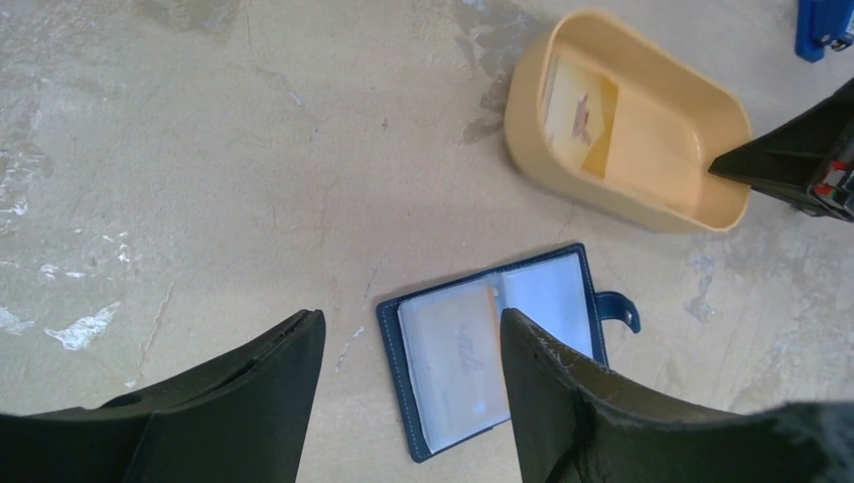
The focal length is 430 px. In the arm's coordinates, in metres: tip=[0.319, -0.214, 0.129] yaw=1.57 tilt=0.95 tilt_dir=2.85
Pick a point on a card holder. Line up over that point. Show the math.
Card holder: pixel (437, 321)
Where the gripper would land: (348, 298)
Offset right in the image ≈ 0.054 m
Offset up in the image ≈ -0.015 m
Image right, in the arm's axes = (cos(yaw), sin(yaw)) = (cos(1.57), sin(1.57)) = (0.001, 1.000)
Image up, in the arm's axes = (-sin(yaw), cos(yaw)) = (-1.000, 0.001)
Move = offset right × image right + offset up × image up = 0.054 × (0.001, 1.000) + (-0.015) × (-1.000, 0.001) = (0.015, 0.054) m
Target = tip + move = (0.319, -0.214) + (0.015, 0.054) = (0.334, -0.160) m
Distance to move = √(0.015² + 0.054²) = 0.056 m
Lined up already (within 0.02 m)? 0.056 ≥ 0.02, so no
